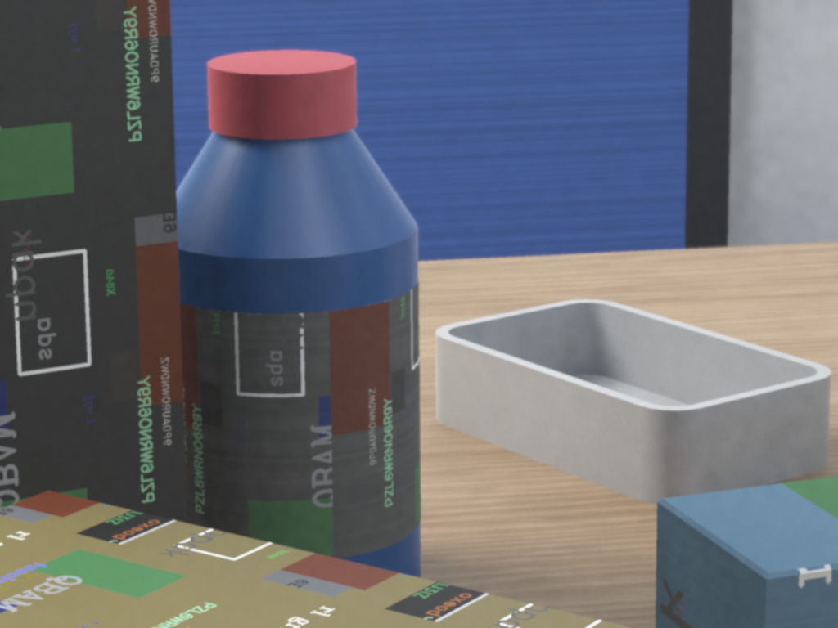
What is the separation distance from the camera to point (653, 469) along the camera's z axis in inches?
24.38

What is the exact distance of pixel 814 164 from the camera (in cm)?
305.4

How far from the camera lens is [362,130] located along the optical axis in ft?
7.468

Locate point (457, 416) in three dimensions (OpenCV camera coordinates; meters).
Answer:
(0.010, 0.026, 0.677)

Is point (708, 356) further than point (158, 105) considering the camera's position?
Yes

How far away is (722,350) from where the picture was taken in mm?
674

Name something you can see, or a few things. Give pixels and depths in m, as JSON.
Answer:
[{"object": "tray", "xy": [624, 425], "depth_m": 0.624}]

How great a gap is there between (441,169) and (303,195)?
1770 mm

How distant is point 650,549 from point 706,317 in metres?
0.202

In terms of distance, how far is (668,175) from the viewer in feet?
7.644

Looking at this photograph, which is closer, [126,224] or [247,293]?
[126,224]

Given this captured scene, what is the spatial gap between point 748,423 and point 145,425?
185 mm

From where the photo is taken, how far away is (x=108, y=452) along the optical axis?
1.606 ft

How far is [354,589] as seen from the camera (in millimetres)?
394

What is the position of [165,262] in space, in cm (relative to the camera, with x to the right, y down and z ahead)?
(-4.6, -0.9, 48.7)

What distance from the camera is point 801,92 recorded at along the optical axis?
9.955 ft

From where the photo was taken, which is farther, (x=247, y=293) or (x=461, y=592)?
(x=247, y=293)

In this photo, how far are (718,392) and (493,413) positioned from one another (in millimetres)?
59
